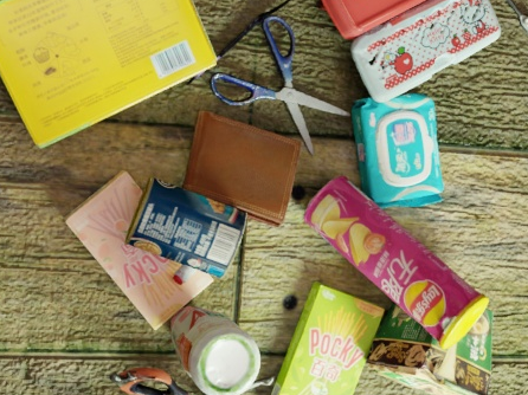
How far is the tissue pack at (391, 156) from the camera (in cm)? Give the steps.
Edge pixels: (402, 94), (402, 206)
Actual size across the line of sight ≈ 12.8 cm
Size in the image = 206 - 94 = 112 px
Focal length ≈ 1090 px
Distance = focal length × actual size / size in the image = 1090 × 12.8 / 112 = 124.6 cm
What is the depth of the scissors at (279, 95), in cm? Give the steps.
Edge pixels: (224, 73), (311, 154)
Actual size across the line of sight ≈ 13.5 cm
Size in the image = √((311 - 224)² + (154 - 73)²) = 119 px
Distance = focal length × actual size / size in the image = 1090 × 13.5 / 119 = 123.7 cm
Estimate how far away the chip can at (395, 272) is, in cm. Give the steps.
Edge pixels: (319, 189), (471, 329)
Actual size across the line of sight ≈ 22.3 cm
Size in the image = √((471 - 319)² + (329 - 189)²) = 207 px
Distance = focal length × actual size / size in the image = 1090 × 22.3 / 207 = 117.4 cm
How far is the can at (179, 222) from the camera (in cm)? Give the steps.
Edge pixels: (138, 208), (239, 247)
Actual size across the line of sight ≈ 11.2 cm
Size in the image = √((239 - 138)² + (247 - 208)²) = 108 px
Distance = focal length × actual size / size in the image = 1090 × 11.2 / 108 = 113.0 cm
